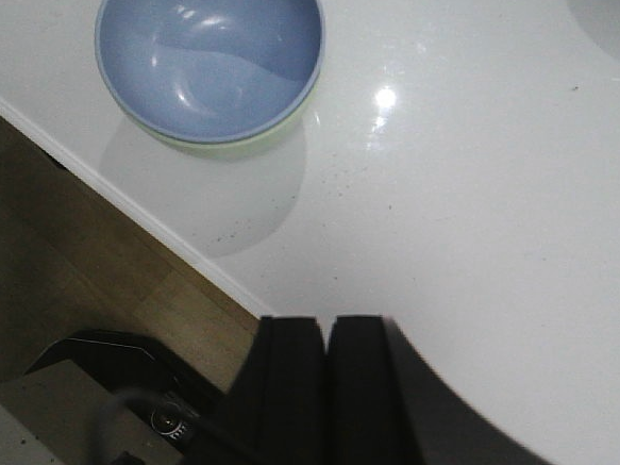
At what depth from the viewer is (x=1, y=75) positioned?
378mm

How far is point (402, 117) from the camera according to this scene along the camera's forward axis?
14.71 inches

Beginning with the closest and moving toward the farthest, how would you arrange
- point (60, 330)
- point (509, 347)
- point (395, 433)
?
1. point (395, 433)
2. point (509, 347)
3. point (60, 330)

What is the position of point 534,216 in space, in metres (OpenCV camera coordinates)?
(0.151, -0.011, 0.352)

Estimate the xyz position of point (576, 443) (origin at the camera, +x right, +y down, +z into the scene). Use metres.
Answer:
(0.155, 0.122, 0.310)

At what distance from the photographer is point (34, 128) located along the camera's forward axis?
0.366 m

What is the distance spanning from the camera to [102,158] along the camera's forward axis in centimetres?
36.0

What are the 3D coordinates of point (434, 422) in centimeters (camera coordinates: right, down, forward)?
(1.8, 2.8, 7.8)

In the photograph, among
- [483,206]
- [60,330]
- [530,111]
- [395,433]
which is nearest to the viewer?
[395,433]

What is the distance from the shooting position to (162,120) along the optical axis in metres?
0.329

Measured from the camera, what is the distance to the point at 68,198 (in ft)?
3.927

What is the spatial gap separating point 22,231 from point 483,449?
1285 millimetres

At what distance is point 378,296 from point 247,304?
0.083 m

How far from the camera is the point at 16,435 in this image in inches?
25.67

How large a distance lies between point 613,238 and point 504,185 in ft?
0.253

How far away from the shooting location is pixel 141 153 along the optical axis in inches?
14.23

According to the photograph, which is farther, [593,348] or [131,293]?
[131,293]

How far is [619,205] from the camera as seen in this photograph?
1.166 ft

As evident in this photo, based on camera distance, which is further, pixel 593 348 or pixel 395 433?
pixel 593 348

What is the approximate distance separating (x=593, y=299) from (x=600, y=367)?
42 mm

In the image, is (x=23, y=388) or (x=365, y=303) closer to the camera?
(x=365, y=303)

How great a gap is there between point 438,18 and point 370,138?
11.9 cm

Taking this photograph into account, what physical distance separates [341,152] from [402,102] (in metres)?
0.061
